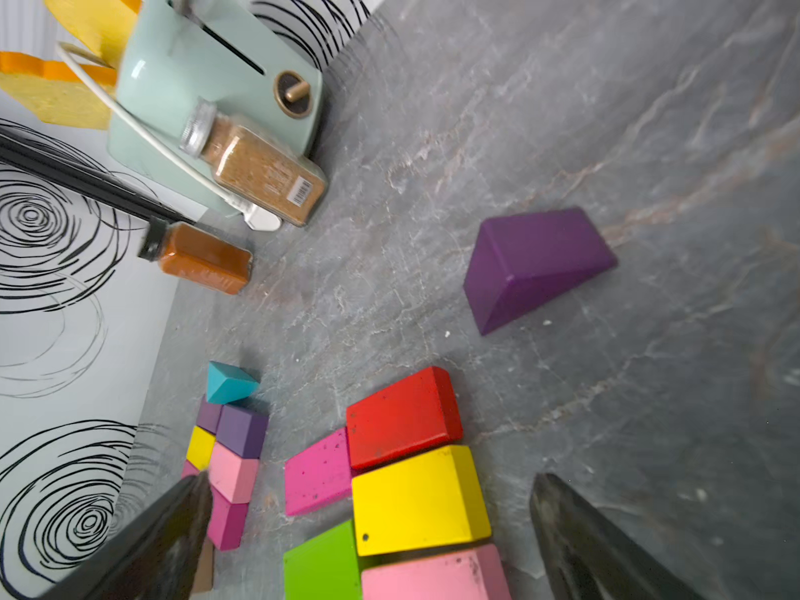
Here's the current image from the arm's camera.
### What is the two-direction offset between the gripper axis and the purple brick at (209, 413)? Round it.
The in-plane displacement from the gripper axis to the purple brick at (209, 413) amounts to 16 centimeters left and 15 centimeters down.

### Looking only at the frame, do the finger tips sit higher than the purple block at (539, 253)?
No.

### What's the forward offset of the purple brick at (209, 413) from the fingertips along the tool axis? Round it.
18 centimeters or so.

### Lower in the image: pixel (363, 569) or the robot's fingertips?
Pixel (363, 569) is lower in the image.

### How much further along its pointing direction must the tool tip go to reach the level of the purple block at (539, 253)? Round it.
Approximately 6 centimeters.

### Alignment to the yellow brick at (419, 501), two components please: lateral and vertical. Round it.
The offset is 2 centimeters right and 4 centimeters down.

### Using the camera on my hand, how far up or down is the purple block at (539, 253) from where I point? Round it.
Target offset 5 centimeters up.

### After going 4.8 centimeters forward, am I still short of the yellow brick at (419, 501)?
no

